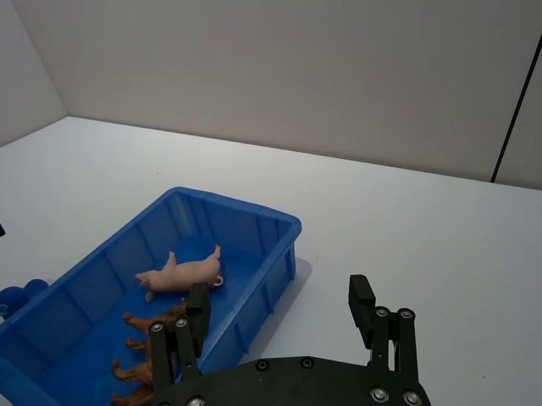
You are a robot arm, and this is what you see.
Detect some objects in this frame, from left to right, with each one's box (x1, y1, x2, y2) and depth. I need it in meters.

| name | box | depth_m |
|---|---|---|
| blue plastic bin | [0, 188, 301, 406] | 0.316 |
| blue round object | [24, 279, 48, 299] | 0.369 |
| brown animal figurine | [111, 300, 185, 406] | 0.272 |
| pink pig figurine | [136, 245, 224, 302] | 0.349 |

